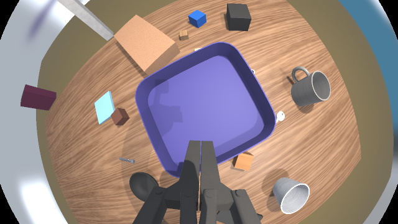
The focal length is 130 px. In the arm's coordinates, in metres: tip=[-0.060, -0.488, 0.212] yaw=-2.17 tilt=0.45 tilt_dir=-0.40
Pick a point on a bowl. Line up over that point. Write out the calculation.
Bowl: pixel (142, 185)
Where the gripper would land: (209, 132)
Offset right in the picture ≈ -0.194 m
Offset up in the picture ≈ -0.174 m
Picture right, in the arm's axes = (cos(yaw), sin(yaw)) = (cos(-2.17), sin(-2.17)) = (-0.564, -0.826)
Picture up, in the arm's axes = (-sin(yaw), cos(yaw)) = (0.826, -0.564)
Move = offset right × picture right + offset up × picture up = -0.194 × (-0.564, -0.826) + (-0.174) × (0.826, -0.564) = (-0.034, 0.258) m
Goal = tip + move = (-0.060, -0.488) + (-0.034, 0.258) = (-0.094, -0.230) m
Length of the move = √((-0.034)² + 0.258²) = 0.260 m
Lined up to begin with (within 0.02 m)? 0.260 ≥ 0.02, so no
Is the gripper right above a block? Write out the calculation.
Block: pixel (243, 161)
Where the gripper would land: (209, 132)
Offset right in the picture ≈ 0.081 m
Offset up in the picture ≈ -0.064 m
Picture right, in the arm's axes = (cos(yaw), sin(yaw)) = (cos(-2.17), sin(-2.17)) = (-0.564, -0.826)
Picture up, in the arm's axes = (-sin(yaw), cos(yaw)) = (0.826, -0.564)
Move = offset right × picture right + offset up × picture up = 0.081 × (-0.564, -0.826) + (-0.064) × (0.826, -0.564) = (-0.099, -0.031) m
Goal = tip + move = (-0.060, -0.488) + (-0.099, -0.031) = (-0.159, -0.519) m
Length of the move = √((-0.099)² + (-0.031)²) = 0.104 m
Lined up (within 0.02 m)? 0.104 ≥ 0.02, so no
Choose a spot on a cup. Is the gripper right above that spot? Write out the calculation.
Cup: pixel (293, 196)
Where the gripper would land: (209, 132)
Offset right in the picture ≈ 0.245 m
Offset up in the picture ≈ -0.184 m
Picture right, in the arm's axes = (cos(yaw), sin(yaw)) = (cos(-2.17), sin(-2.17)) = (-0.564, -0.826)
Picture up, in the arm's axes = (-sin(yaw), cos(yaw)) = (0.826, -0.564)
Move = offset right × picture right + offset up × picture up = 0.245 × (-0.564, -0.826) + (-0.184) × (0.826, -0.564) = (-0.290, -0.099) m
Goal = tip + move = (-0.060, -0.488) + (-0.290, -0.099) = (-0.350, -0.587) m
Length of the move = √((-0.290)² + (-0.099)²) = 0.306 m
Lined up (within 0.02 m)? 0.306 ≥ 0.02, so no
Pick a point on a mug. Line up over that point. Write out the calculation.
Mug: pixel (306, 89)
Where the gripper would land: (209, 132)
Offset right in the picture ≈ 0.236 m
Offset up in the picture ≈ 0.103 m
Picture right, in the arm's axes = (cos(yaw), sin(yaw)) = (cos(-2.17), sin(-2.17)) = (-0.564, -0.826)
Picture up, in the arm's axes = (-sin(yaw), cos(yaw)) = (0.826, -0.564)
Move = offset right × picture right + offset up × picture up = 0.236 × (-0.564, -0.826) + 0.103 × (0.826, -0.564) = (-0.048, -0.253) m
Goal = tip + move = (-0.060, -0.488) + (-0.048, -0.253) = (-0.108, -0.741) m
Length of the move = √((-0.048)² + (-0.253)²) = 0.258 m
Lined up to begin with (within 0.02 m)? 0.258 ≥ 0.02, so no
